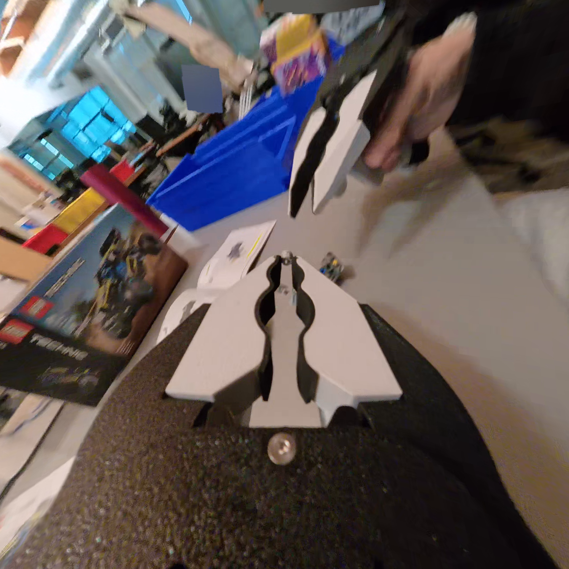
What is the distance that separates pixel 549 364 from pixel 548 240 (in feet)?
0.480

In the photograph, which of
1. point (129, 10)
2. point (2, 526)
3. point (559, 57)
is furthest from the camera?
point (129, 10)

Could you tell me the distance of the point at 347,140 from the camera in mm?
161

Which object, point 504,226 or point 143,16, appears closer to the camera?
point 504,226

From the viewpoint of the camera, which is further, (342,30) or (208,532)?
(342,30)

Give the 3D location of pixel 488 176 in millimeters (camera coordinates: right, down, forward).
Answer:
(976, -518, 1144)

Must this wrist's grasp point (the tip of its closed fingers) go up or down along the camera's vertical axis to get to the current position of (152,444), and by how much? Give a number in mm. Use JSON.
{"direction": "down", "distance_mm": 50}

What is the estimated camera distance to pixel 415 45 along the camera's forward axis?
63.3 centimetres

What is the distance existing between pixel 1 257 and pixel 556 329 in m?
0.616

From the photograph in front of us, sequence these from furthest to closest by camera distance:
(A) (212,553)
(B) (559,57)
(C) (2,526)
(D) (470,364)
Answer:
(C) (2,526), (B) (559,57), (D) (470,364), (A) (212,553)

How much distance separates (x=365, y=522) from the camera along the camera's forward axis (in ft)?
0.134

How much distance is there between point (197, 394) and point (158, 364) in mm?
17

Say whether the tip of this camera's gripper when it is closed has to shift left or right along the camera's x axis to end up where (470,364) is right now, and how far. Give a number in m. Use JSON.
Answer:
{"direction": "right", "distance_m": 0.116}

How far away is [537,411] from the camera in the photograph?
0.406 feet

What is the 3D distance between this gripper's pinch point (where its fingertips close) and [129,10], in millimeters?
1279

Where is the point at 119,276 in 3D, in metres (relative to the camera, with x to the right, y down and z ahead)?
(-0.239, -0.012, 0.346)

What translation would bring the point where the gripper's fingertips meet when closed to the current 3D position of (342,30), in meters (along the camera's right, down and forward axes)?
(0.048, -0.196, 0.044)

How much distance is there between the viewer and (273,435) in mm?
52

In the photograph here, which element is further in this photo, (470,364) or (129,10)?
(129,10)

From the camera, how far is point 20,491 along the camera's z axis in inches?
11.64

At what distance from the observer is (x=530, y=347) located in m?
0.140

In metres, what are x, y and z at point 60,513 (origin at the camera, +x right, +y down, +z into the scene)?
(-0.041, 0.042, 0.043)

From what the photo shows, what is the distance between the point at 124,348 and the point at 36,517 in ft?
0.599

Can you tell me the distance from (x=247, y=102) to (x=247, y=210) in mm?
937

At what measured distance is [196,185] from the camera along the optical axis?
1.424 ft

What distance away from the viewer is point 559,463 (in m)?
0.110

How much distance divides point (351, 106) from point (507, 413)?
0.213 meters
